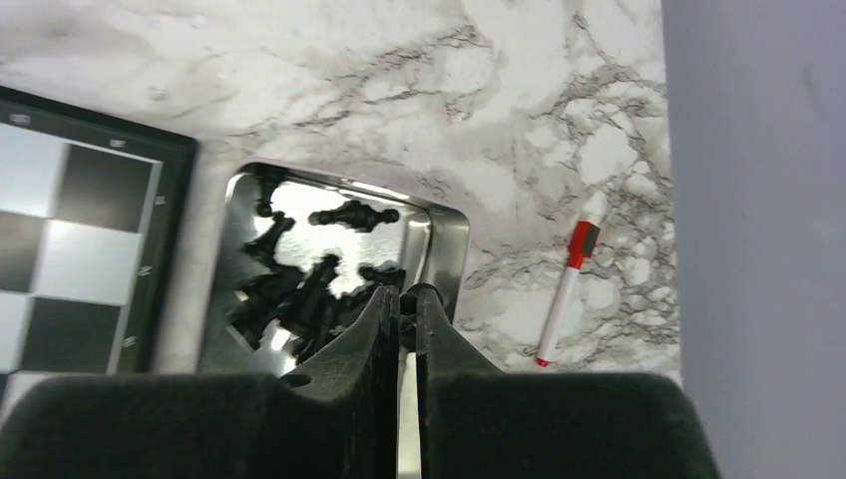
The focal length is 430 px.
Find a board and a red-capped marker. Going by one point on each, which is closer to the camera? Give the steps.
Board: pixel (95, 170), depth ≈ 17.7 cm
Red-capped marker: pixel (586, 234), depth ≈ 29.8 cm
Depths: 17.7 < 29.8
Closer: board
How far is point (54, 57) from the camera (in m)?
0.182
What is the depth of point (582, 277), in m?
0.315
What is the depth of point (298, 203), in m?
0.225
